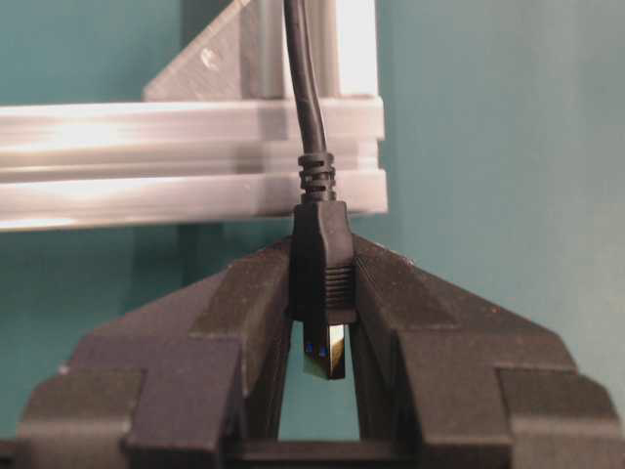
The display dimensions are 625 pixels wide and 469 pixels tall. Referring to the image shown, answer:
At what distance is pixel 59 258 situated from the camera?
174 mm

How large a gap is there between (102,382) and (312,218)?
0.076 m

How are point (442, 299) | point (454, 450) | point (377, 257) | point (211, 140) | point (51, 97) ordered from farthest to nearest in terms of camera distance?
point (51, 97), point (211, 140), point (377, 257), point (442, 299), point (454, 450)

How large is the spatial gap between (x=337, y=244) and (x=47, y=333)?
92mm

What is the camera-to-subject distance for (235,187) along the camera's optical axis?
0.152 meters

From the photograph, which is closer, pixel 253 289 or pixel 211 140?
pixel 253 289

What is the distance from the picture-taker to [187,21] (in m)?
0.180

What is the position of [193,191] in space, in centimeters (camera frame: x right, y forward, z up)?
(-2.6, 15.2, 1.0)

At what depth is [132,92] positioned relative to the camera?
0.582ft

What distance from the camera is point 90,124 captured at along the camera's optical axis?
0.490ft

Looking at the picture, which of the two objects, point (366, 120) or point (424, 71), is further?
point (424, 71)

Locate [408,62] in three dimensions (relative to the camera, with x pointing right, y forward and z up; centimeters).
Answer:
(3.2, 18.6, 5.0)

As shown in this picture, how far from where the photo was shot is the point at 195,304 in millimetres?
96

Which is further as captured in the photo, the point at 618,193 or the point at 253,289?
the point at 618,193

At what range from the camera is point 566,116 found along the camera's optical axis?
19.0 centimetres

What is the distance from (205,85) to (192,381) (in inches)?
3.96

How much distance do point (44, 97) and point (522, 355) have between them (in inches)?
5.90

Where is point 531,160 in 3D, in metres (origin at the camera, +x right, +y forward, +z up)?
(0.070, 0.189, 0.021)

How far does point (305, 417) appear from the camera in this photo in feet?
0.591

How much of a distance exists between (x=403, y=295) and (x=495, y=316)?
0.016m

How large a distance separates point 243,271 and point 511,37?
0.406 feet

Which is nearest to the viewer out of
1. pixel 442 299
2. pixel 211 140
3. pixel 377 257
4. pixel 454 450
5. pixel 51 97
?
pixel 454 450

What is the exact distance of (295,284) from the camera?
14.4 centimetres
